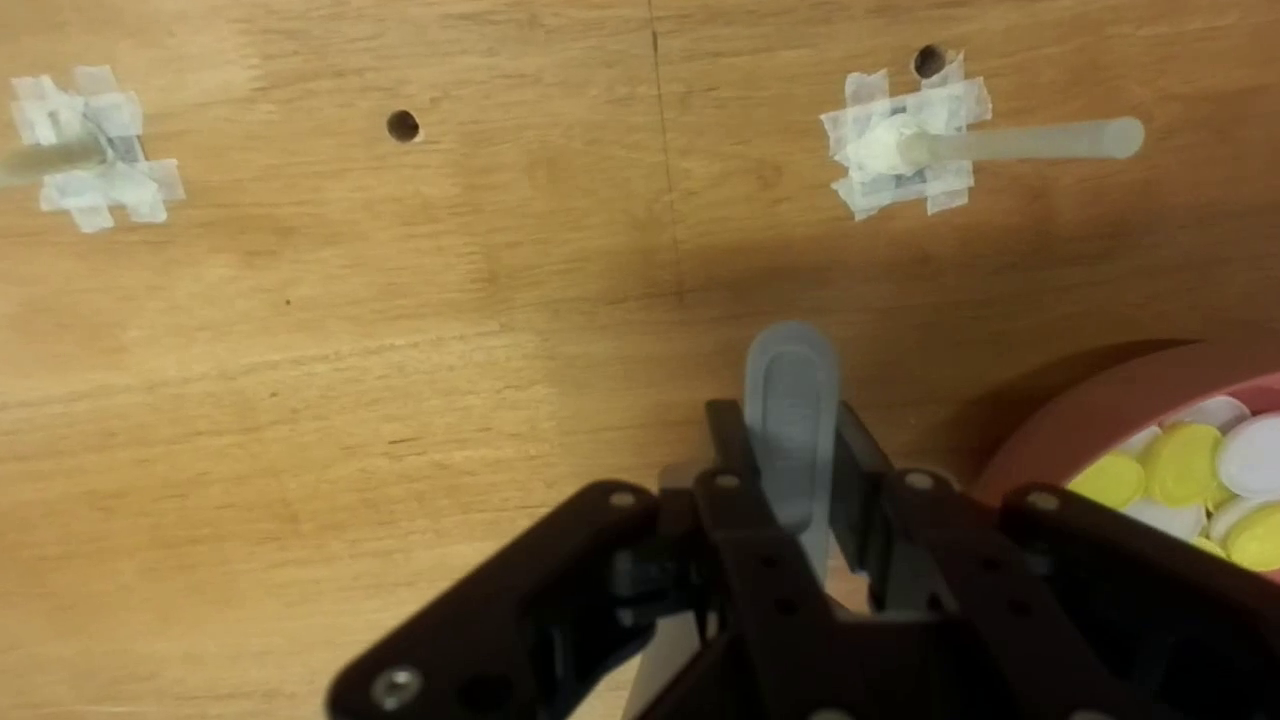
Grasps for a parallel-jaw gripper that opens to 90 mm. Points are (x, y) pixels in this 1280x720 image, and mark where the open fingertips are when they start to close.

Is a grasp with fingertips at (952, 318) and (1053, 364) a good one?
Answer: No

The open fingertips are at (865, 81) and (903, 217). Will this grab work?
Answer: No

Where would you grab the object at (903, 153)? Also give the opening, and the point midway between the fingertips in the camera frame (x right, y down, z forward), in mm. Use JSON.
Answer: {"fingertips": [[963, 129], [1074, 187]], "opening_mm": 29, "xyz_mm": [83, -45, 161]}

